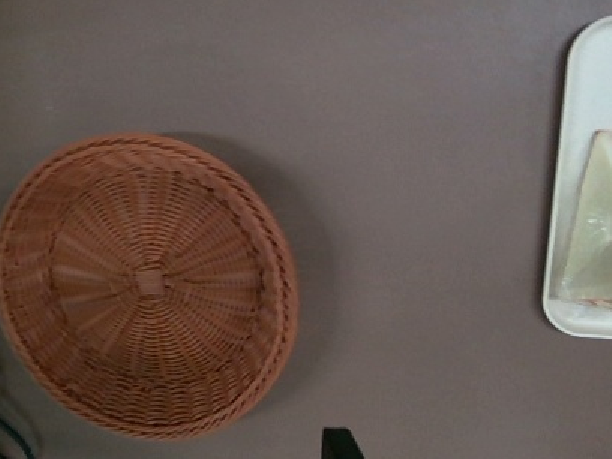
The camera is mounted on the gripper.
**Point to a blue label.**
Blue label not found.

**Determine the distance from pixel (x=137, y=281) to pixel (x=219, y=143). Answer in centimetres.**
15.9

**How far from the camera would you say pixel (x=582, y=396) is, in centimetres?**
55.5

